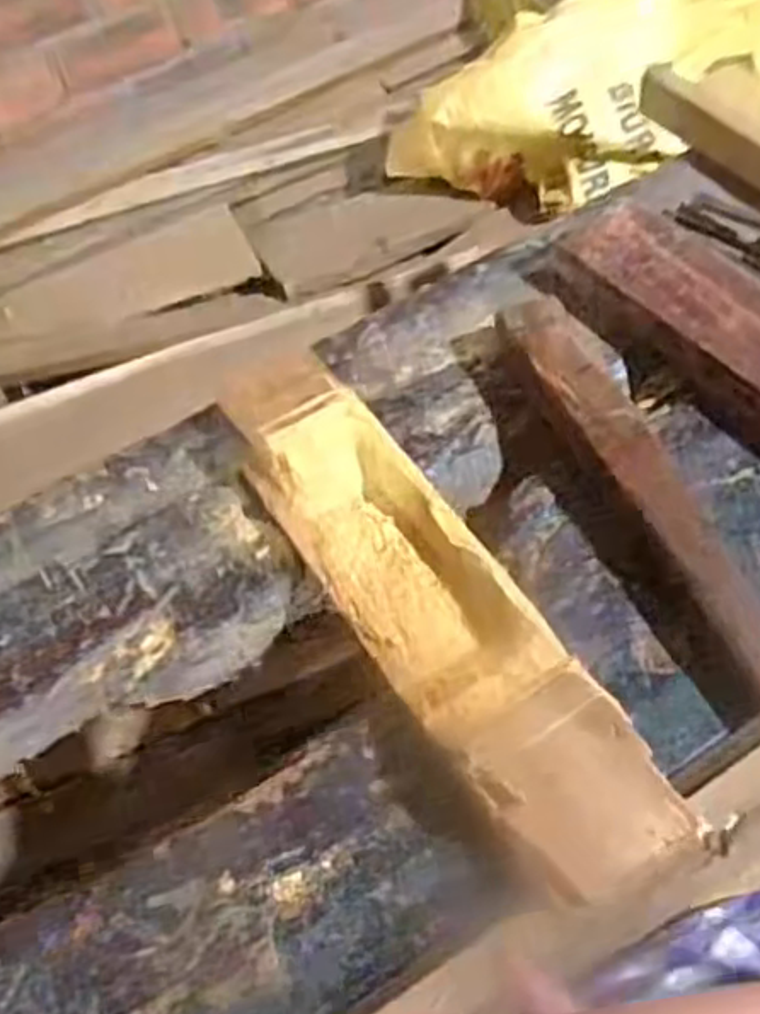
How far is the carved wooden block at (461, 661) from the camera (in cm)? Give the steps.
Opposite edges: (260, 372), (641, 880)
Physical size: about 36.7 cm
Apparent size = sqrt((641 - 260)^2 + (880 - 372)^2) = 635 px
Focal length: about 1010 px
Distance = focal length * physical size / apparent size = 1010 * 36.7 / 635 = 58.4 cm
